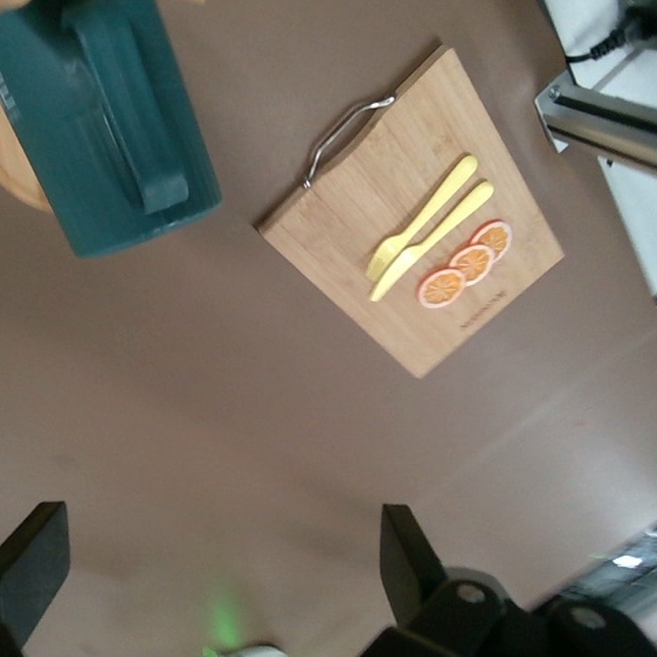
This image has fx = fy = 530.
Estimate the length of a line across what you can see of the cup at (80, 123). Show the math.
True size ~ 7.1 cm
Edge pixels: (24, 149), (181, 78)
Apparent size = sqrt((181 - 24)**2 + (149 - 78)**2) = 172 px
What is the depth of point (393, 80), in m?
0.488
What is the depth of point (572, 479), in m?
1.055
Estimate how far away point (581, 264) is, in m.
0.703
